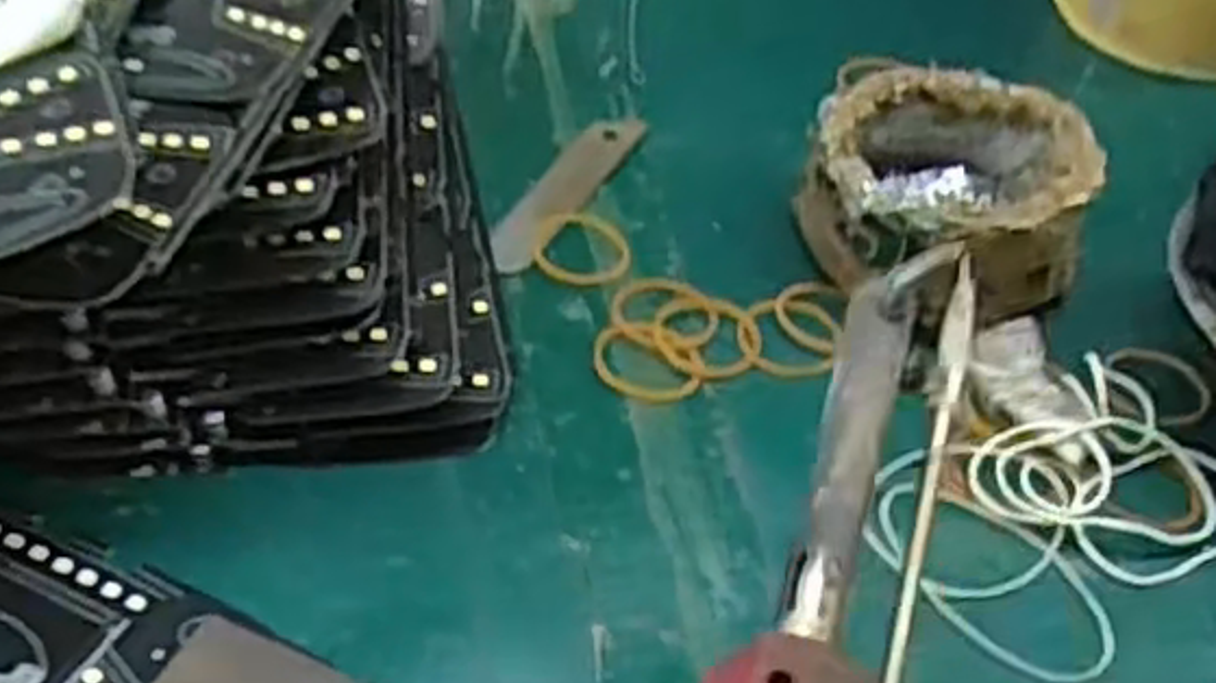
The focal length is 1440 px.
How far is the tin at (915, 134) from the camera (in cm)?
44.8
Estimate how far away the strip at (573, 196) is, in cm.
46.6
